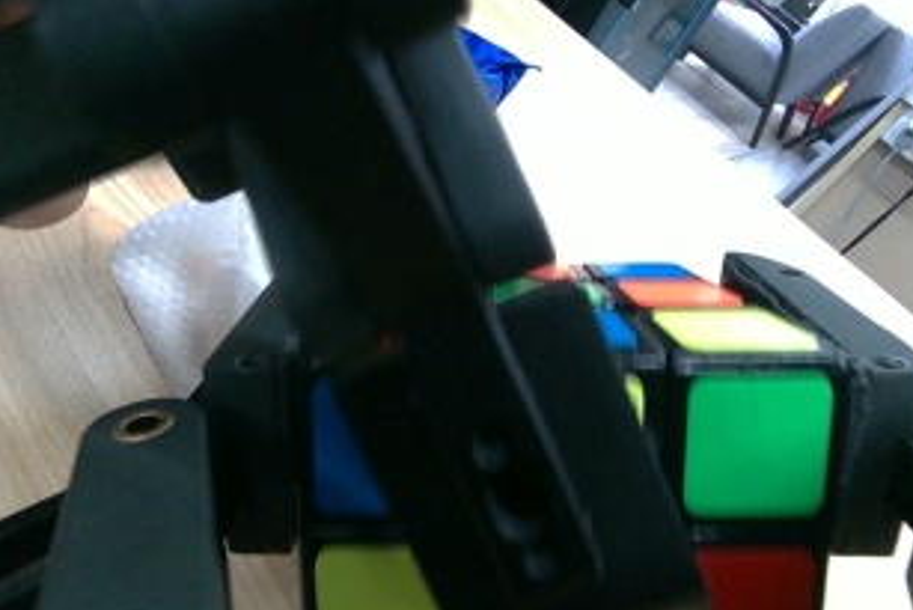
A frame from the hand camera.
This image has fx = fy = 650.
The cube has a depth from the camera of 7 centimeters.
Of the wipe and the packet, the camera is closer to the wipe.
